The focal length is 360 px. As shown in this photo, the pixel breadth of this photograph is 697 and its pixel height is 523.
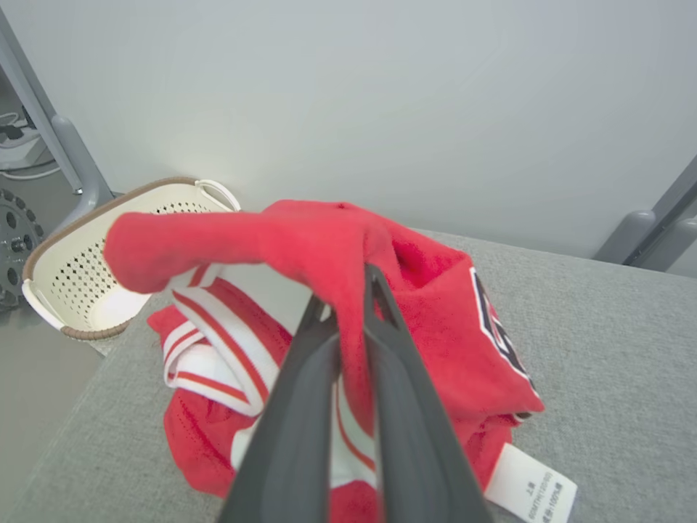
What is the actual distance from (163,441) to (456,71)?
1.477 feet

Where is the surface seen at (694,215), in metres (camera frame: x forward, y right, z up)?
(0.468, 0.489, 0.065)

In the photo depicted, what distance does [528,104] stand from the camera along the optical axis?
417mm

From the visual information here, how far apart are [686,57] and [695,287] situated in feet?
0.885

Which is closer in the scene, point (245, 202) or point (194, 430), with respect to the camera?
point (194, 430)

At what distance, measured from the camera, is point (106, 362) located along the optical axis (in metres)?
0.228

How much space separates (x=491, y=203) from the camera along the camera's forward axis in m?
0.532

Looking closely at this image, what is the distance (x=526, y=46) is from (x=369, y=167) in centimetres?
25.2

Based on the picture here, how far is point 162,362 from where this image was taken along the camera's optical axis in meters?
0.216

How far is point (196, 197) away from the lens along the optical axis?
27.04 inches

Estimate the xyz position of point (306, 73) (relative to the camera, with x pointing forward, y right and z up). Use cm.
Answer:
(45.9, -5.4, 24.6)

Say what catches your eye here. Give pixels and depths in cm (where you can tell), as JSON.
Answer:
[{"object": "white basket", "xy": [80, 269], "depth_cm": 60.2}, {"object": "red garment", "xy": [435, 304]}]

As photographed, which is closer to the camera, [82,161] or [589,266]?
[589,266]

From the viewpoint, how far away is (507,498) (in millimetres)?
146

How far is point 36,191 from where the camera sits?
86.1cm

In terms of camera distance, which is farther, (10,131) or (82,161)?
(10,131)

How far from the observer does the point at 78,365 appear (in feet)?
1.895

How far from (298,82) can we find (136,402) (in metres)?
0.421
